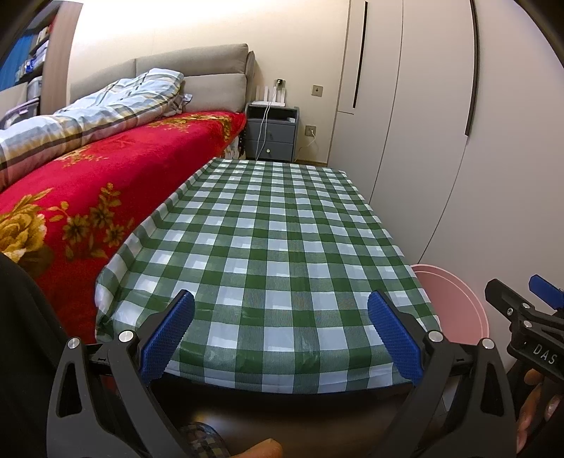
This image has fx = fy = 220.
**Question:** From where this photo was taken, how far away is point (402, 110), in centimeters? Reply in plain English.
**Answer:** Point (402, 110) appears at a camera distance of 63.1cm.

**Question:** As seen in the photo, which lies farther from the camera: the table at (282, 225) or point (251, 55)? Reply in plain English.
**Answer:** Of the table at (282, 225) and point (251, 55), the one sitting further away is point (251, 55).

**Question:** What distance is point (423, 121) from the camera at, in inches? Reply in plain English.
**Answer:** The distance from the camera to point (423, 121) is 20.4in.

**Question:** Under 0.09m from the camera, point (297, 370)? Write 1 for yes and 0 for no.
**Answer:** 0

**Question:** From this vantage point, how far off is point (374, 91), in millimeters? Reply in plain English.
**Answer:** Point (374, 91) has a depth from the camera of 840mm.

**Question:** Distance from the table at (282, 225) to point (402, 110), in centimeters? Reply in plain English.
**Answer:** The distance separating point (402, 110) and the table at (282, 225) is roughly 66.9cm.

